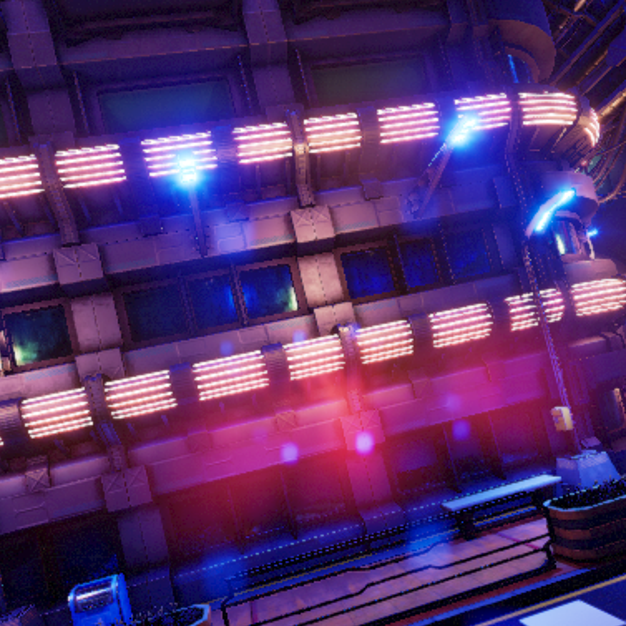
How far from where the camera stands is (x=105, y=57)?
495 inches

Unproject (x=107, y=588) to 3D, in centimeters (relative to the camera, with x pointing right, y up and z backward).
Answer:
(-362, -487, -888)

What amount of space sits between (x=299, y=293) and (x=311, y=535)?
545 centimetres

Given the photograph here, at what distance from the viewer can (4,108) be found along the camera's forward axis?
12524 mm

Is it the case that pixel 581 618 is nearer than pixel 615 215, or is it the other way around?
pixel 581 618

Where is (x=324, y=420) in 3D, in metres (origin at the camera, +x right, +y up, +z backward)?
(0.27, -2.39, -11.34)

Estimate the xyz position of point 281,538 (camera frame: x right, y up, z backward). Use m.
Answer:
(-0.67, -4.91, -10.95)

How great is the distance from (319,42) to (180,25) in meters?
3.19

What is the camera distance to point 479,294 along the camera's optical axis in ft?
41.2

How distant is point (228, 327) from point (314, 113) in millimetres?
5345

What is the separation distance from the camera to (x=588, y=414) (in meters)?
12.1

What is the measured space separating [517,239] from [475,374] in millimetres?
3629

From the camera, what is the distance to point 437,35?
557 inches

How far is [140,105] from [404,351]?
27.4ft

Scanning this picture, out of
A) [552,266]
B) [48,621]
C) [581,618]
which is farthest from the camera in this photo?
[552,266]

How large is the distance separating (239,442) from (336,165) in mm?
6569

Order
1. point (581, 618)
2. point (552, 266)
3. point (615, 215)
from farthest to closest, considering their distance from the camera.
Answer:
point (615, 215) → point (552, 266) → point (581, 618)

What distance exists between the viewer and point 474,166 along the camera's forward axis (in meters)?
13.4

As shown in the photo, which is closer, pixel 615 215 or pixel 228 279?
pixel 228 279

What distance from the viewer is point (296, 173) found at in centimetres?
1206

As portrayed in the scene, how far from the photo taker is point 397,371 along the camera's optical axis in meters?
11.6

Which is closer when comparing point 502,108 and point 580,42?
point 502,108

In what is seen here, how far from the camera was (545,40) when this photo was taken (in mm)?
15591
